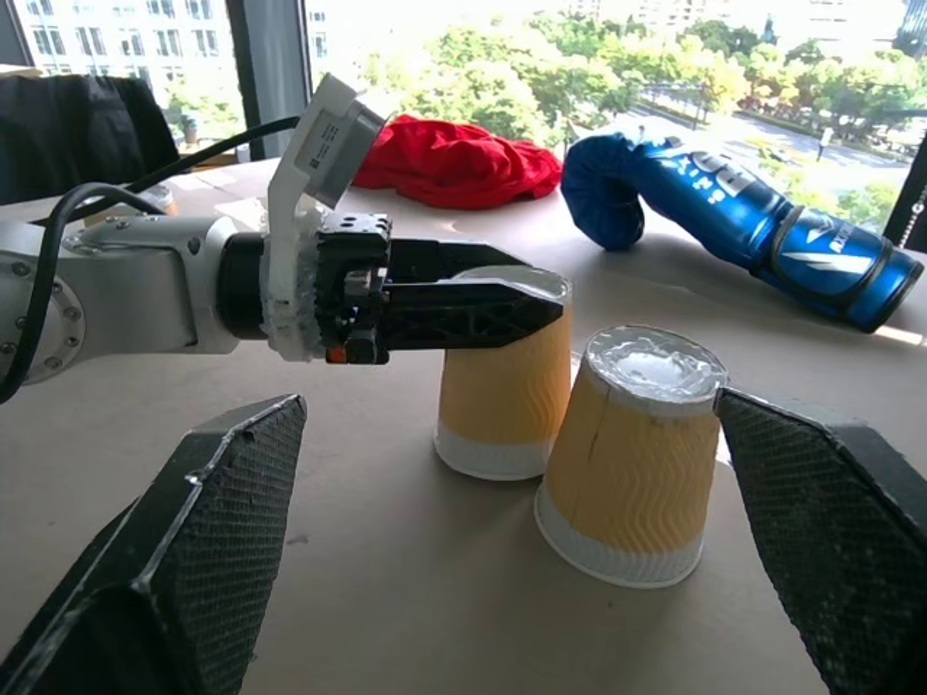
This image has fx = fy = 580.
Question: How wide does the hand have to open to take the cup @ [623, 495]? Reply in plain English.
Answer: 0.058 m

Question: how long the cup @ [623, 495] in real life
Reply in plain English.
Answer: Around 0.096 m long.

